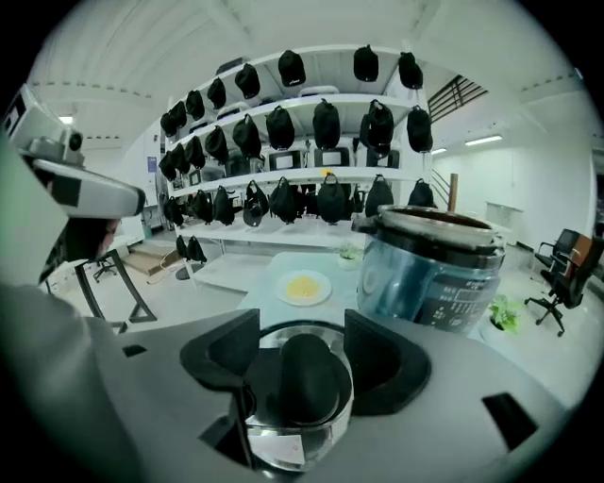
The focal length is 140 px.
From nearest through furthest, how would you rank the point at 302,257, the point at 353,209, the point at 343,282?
1. the point at 343,282
2. the point at 302,257
3. the point at 353,209

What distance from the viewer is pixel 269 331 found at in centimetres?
21.2

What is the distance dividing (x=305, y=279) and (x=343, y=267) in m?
0.139

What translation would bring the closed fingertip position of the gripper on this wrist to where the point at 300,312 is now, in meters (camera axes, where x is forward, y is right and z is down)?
(0.189, 0.007, 0.104)

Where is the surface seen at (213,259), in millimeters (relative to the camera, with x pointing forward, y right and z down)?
(1640, -1106, 233)

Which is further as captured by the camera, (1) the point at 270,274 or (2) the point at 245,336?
(1) the point at 270,274

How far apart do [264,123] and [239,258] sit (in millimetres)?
1417

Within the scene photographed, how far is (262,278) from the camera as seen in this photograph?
0.431m

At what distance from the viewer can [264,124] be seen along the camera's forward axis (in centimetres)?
82.7

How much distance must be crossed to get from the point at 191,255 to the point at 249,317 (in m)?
1.355

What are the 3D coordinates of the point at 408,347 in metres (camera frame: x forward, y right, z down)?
(0.039, 0.041, 0.040)

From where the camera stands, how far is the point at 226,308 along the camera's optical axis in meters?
1.083

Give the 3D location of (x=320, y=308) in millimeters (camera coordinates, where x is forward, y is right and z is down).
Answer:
(303, 45, 153)

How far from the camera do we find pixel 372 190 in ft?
2.167

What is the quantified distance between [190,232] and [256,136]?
980 mm

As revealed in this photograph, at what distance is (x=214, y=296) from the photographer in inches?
48.00

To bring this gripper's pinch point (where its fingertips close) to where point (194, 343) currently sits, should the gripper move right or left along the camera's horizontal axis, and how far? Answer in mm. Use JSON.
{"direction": "left", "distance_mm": 30}

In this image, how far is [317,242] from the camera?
34.76 inches

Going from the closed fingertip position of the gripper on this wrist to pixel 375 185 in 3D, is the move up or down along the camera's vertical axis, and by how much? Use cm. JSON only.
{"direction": "up", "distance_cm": 33.7}

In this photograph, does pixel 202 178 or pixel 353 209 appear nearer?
pixel 202 178

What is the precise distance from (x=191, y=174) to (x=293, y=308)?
4.871 feet

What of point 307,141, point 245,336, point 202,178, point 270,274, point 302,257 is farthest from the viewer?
point 307,141

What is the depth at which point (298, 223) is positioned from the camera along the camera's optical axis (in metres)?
1.182

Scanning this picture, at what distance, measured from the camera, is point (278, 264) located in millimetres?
511

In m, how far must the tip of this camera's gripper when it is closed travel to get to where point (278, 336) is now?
0.141

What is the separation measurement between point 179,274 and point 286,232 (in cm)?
167.9

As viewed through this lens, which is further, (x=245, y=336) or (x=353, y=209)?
(x=353, y=209)
